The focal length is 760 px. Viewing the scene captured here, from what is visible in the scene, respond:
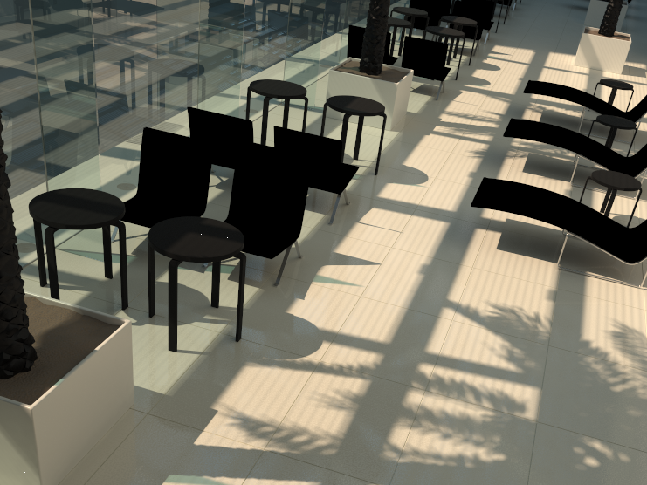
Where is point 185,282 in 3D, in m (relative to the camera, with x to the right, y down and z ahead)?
(-1.18, 0.34, 6.53)

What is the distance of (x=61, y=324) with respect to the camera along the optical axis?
4.61m

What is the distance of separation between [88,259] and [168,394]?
6.82ft

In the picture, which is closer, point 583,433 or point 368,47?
point 583,433

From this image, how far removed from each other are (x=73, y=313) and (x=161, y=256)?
2184 mm

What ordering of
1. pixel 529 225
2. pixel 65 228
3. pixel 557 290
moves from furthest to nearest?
pixel 529 225 > pixel 557 290 > pixel 65 228

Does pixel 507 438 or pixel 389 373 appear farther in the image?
pixel 389 373

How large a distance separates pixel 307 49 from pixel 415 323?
6102 millimetres

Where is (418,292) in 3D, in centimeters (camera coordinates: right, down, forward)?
(85, 45, 686)

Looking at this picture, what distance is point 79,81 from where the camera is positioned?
6.09 metres

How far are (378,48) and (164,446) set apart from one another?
7.91 metres

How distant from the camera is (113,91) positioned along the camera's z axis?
7276 millimetres

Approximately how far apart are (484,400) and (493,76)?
10.8 meters

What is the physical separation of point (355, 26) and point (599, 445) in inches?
367

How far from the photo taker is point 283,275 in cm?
686

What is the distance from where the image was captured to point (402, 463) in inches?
185

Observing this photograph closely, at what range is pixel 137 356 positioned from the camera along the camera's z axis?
545cm

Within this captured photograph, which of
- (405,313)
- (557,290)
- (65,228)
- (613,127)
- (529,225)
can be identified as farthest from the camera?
(613,127)

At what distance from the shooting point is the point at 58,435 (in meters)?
4.10

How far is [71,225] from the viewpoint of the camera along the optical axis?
5506mm

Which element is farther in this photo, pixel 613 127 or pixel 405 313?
pixel 613 127

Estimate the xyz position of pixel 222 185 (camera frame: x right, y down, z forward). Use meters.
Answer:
(-1.11, -0.61, 8.60)

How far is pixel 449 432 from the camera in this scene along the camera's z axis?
5.06m
